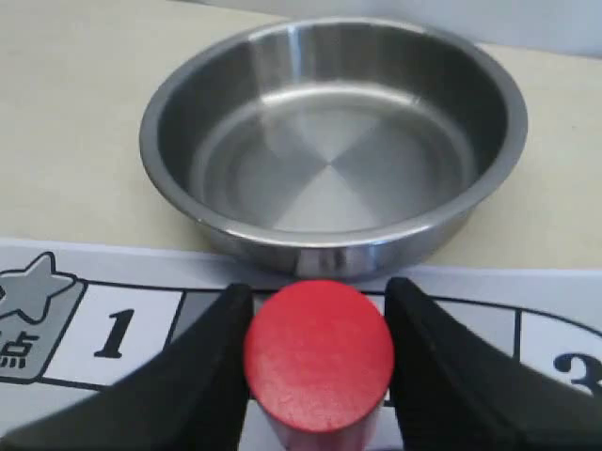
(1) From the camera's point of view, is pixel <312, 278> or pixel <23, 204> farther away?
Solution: Pixel <23, 204>.
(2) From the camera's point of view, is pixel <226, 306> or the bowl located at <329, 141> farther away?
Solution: The bowl located at <329, 141>.
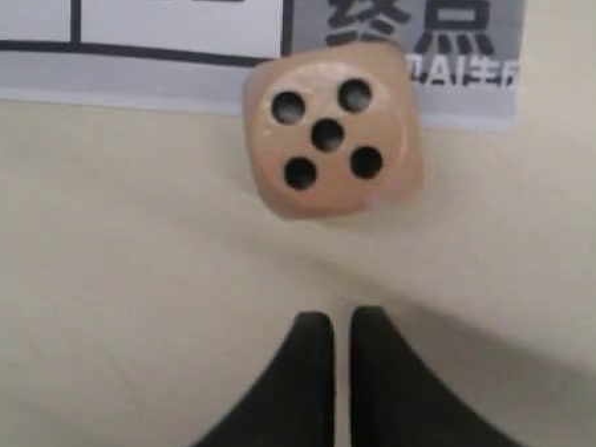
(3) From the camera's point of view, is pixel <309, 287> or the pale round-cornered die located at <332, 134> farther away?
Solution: Pixel <309, 287>.
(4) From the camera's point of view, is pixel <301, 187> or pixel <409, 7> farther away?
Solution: Pixel <409, 7>.
